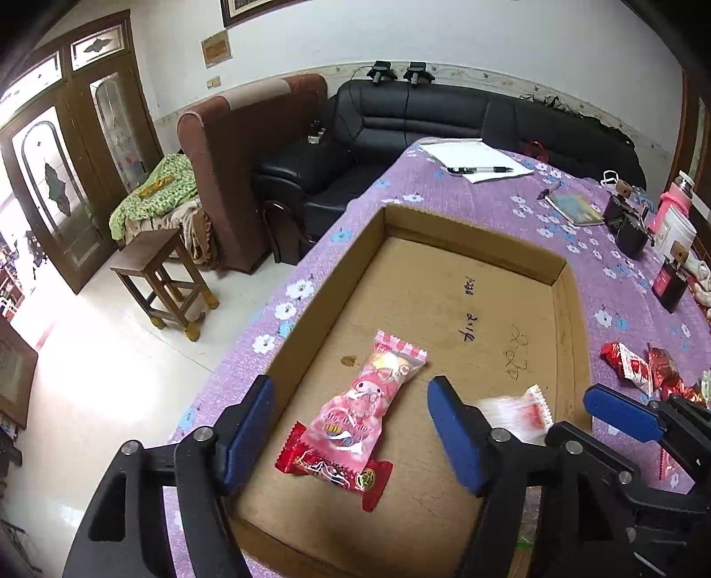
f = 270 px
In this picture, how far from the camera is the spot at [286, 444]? The camera is 0.147 metres from the spot at [286, 444].
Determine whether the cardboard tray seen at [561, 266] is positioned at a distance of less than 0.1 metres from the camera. No.
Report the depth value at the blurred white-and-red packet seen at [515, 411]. The camera is 0.144 metres from the blurred white-and-red packet seen at [515, 411].
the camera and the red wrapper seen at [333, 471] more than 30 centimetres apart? No.
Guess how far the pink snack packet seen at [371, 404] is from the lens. Somewhere near 0.156 metres.
